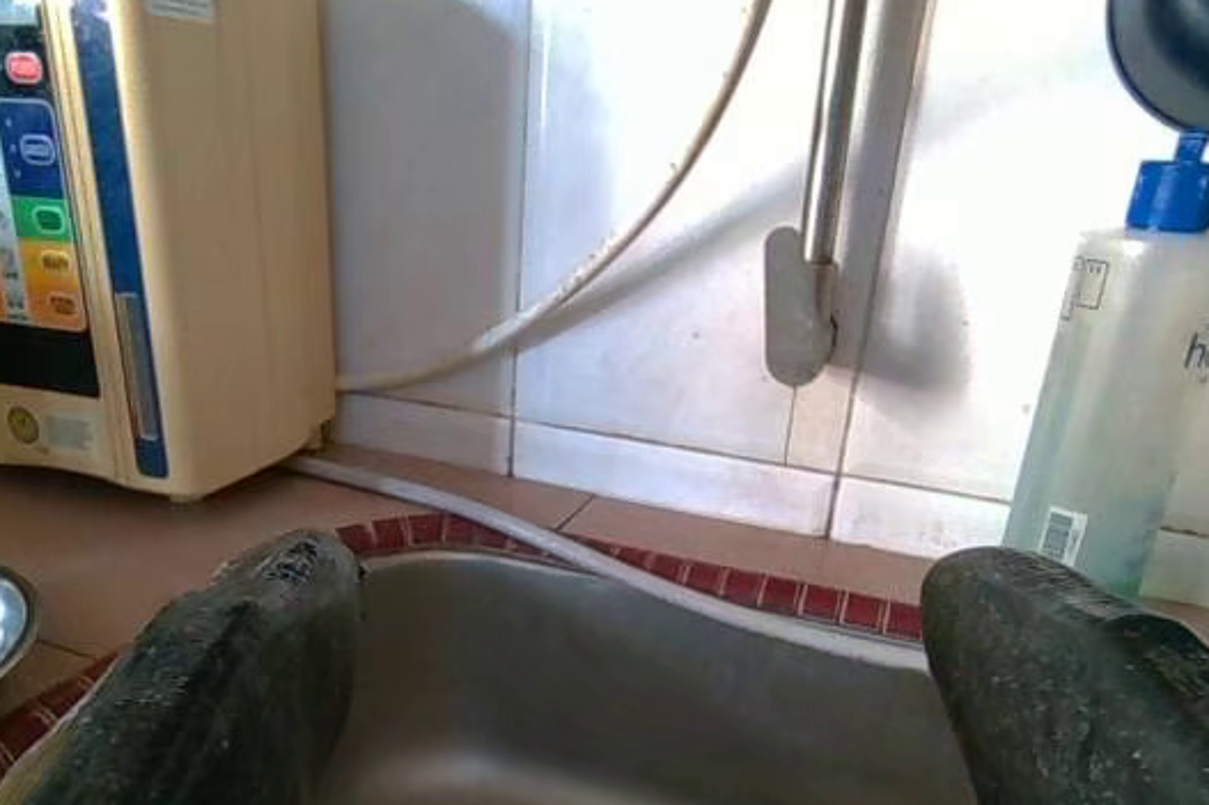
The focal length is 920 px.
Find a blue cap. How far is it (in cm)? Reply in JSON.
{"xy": [1180, 191], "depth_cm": 35.1}
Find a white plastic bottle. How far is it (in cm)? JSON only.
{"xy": [1143, 313], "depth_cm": 35.6}
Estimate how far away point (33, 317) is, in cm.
42.6
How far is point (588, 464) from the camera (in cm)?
52.8
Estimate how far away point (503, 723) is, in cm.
49.1
